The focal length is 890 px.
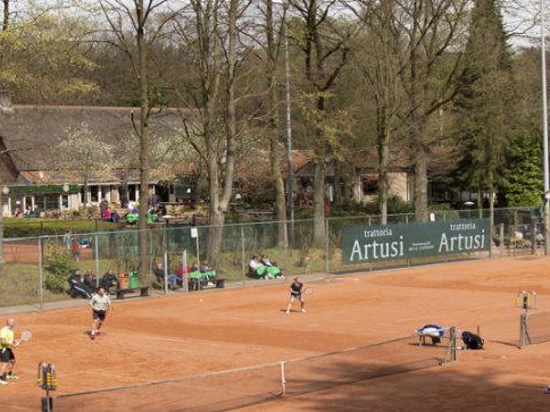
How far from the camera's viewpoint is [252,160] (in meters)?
67.4

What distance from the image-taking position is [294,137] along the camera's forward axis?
191 feet

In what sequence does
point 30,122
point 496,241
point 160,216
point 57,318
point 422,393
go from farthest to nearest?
point 30,122 > point 160,216 > point 496,241 > point 57,318 > point 422,393

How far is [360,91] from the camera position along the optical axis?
5949cm

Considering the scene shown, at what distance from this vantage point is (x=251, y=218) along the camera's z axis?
2386 inches

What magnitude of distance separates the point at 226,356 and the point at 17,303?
14.5 metres

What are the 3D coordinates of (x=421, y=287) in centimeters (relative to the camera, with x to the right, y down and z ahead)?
(652, 365, 3961)

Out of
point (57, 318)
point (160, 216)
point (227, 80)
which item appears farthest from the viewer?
point (160, 216)

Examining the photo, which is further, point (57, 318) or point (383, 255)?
point (383, 255)

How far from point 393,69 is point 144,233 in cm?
1983

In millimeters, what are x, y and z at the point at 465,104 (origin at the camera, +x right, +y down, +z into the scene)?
(15288, -8121, 71392)

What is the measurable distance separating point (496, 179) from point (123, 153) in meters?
31.4

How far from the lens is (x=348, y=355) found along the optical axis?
906 inches

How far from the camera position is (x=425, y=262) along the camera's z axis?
49693 millimetres

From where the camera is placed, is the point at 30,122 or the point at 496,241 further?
the point at 30,122

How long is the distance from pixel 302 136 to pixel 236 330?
85.0 ft

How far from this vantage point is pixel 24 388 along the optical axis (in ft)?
67.6

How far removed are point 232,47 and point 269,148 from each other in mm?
12417

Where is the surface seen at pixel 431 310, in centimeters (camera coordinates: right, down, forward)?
(565, 378, 3211)

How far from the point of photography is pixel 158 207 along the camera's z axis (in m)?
70.3

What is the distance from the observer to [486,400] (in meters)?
18.3

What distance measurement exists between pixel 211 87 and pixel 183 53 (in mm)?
10651

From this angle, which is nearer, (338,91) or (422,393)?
(422,393)
